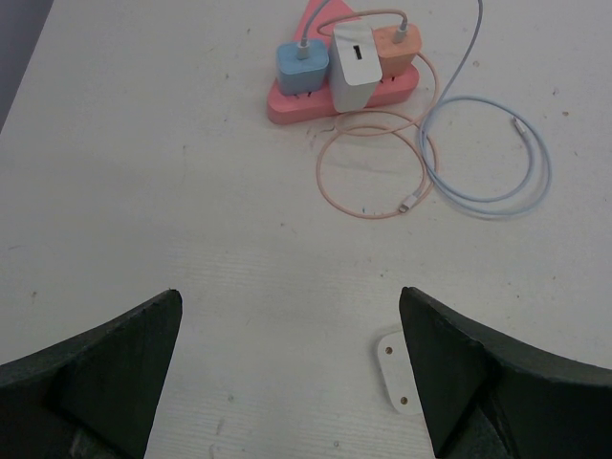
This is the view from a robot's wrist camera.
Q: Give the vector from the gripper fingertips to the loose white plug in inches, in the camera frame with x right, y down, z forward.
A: [2.9, 3.5, 5.9]
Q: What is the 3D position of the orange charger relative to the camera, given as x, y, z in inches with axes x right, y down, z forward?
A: [2.9, -6.3, 12.4]
